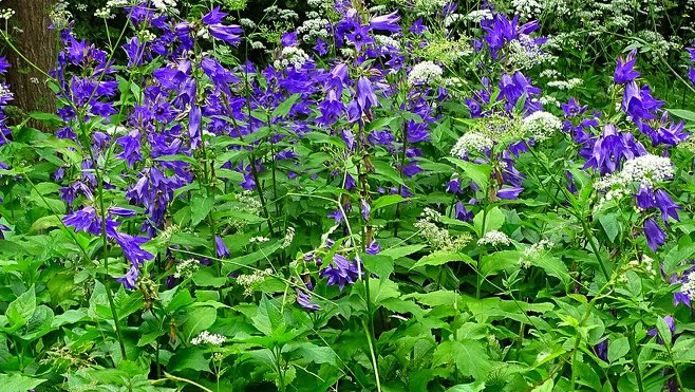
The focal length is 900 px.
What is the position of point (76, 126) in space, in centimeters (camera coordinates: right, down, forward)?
(-111, -29, 379)

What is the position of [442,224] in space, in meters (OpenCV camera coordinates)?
(0.33, 0.10, 3.16)

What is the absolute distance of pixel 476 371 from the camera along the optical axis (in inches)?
91.7

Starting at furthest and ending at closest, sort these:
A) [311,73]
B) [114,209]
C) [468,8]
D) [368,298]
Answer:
[468,8] > [311,73] > [114,209] > [368,298]

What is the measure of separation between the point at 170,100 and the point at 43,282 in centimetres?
87

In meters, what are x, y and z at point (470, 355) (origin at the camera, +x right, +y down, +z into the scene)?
(0.32, 0.42, 2.36)

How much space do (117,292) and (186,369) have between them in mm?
494

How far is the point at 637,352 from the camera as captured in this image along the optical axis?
234 centimetres

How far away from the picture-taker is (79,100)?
13.2ft

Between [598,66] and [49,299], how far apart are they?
272 inches

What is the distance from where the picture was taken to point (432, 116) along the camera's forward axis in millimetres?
3804

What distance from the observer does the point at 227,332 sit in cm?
267

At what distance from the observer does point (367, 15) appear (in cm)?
319

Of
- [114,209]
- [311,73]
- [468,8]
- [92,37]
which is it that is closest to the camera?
[114,209]

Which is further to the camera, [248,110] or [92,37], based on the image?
[92,37]

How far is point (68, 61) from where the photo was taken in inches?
192

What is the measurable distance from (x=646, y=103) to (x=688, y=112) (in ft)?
0.55

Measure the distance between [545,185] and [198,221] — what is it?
1292mm

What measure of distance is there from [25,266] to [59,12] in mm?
1754

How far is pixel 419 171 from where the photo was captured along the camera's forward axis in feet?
11.7

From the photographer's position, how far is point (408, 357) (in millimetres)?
2637

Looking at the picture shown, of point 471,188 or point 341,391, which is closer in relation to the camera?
point 341,391
